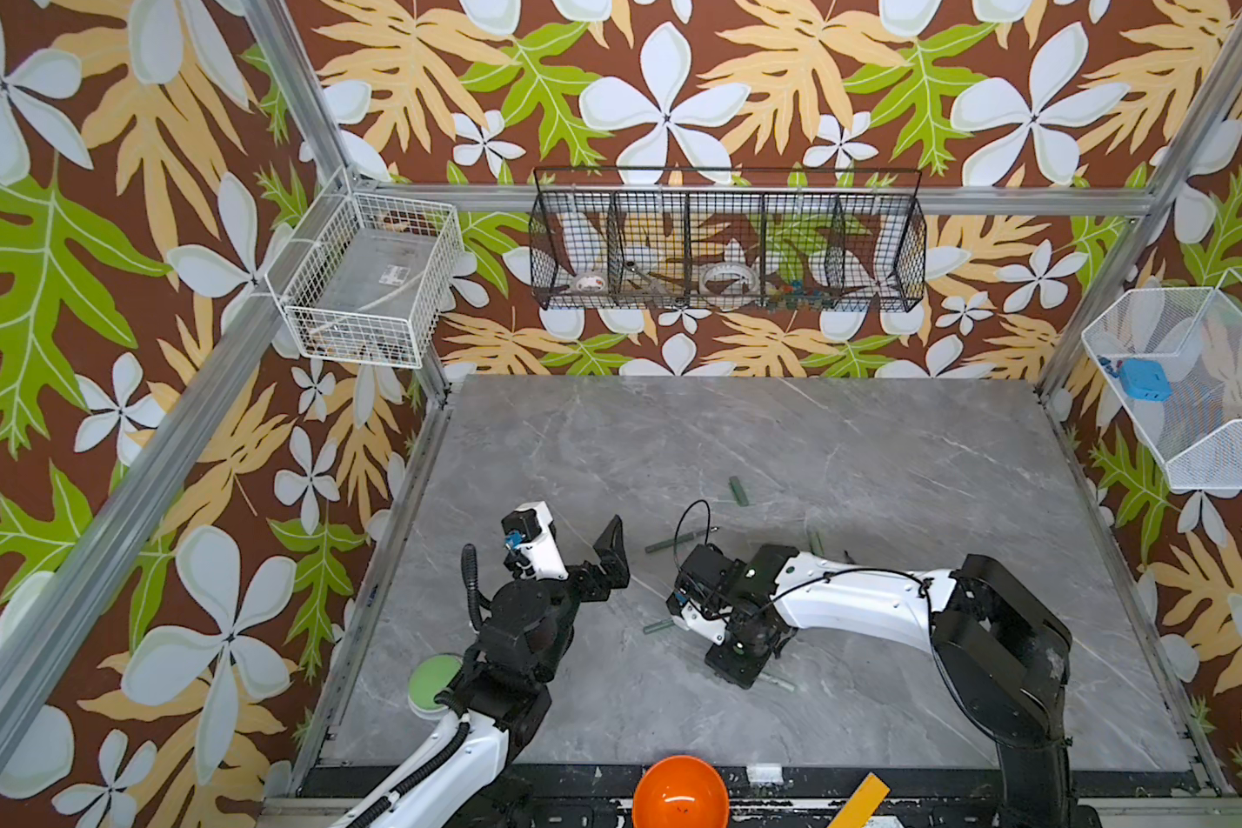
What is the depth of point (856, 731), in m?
0.83
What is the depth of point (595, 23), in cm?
78.7
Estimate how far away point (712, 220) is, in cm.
96.5
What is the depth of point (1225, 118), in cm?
84.5
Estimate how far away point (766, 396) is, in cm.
122.4
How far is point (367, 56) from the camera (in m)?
0.82
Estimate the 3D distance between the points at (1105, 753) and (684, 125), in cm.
100.2
